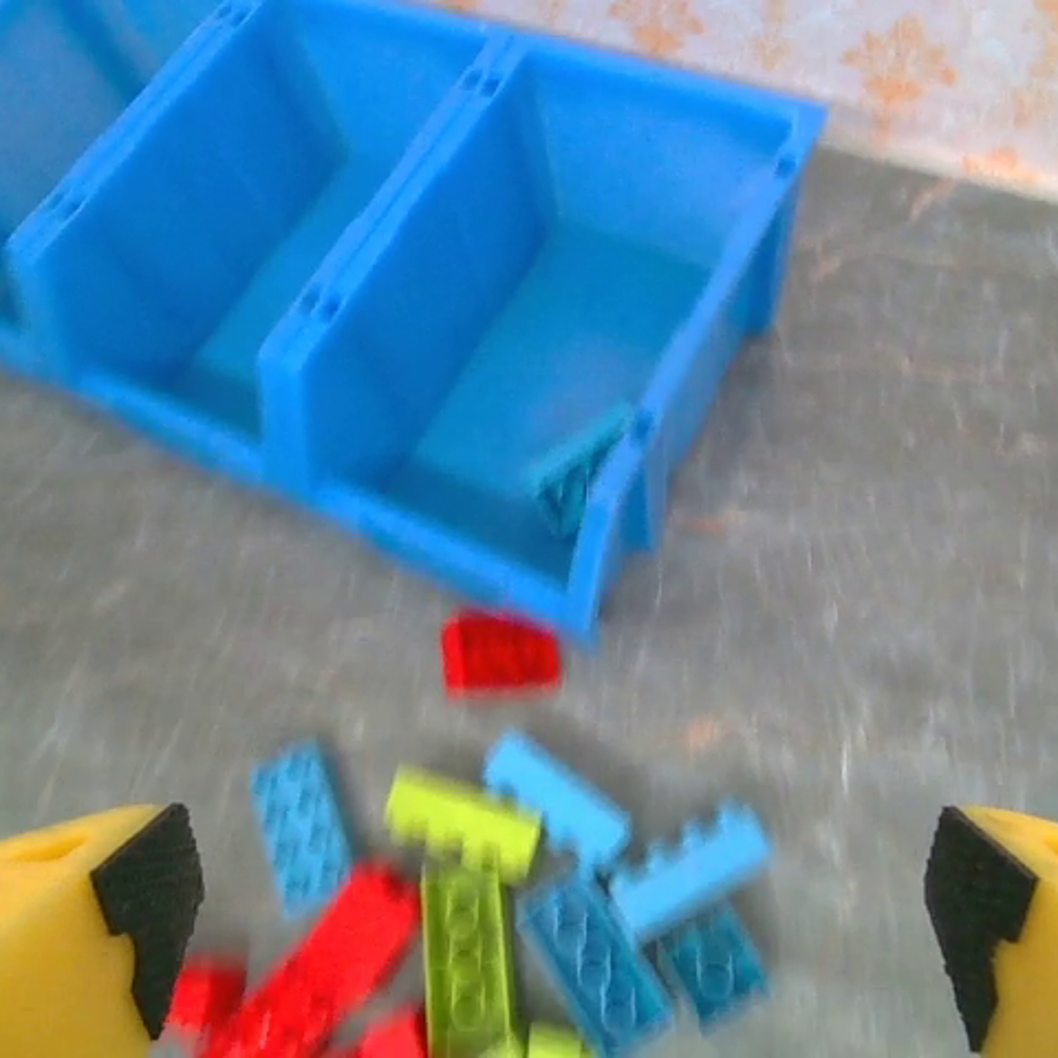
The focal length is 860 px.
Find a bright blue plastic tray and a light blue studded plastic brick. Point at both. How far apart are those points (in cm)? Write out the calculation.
Bright blue plastic tray: pixel (389, 258), depth ≈ 36.9 cm
Light blue studded plastic brick: pixel (292, 787), depth ≈ 37.2 cm
Offset in the image plane ≈ 23.2 cm
Depth offset = 37.2 - 36.9 = 0.3 cm
Distance = sqrt(offset in the image plane^2 + depth offset^2) = sqrt(23.2^2 + 0.3^2) = 23.2 cm
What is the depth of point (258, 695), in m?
0.411
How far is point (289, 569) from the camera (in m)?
0.435
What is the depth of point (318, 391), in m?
0.359
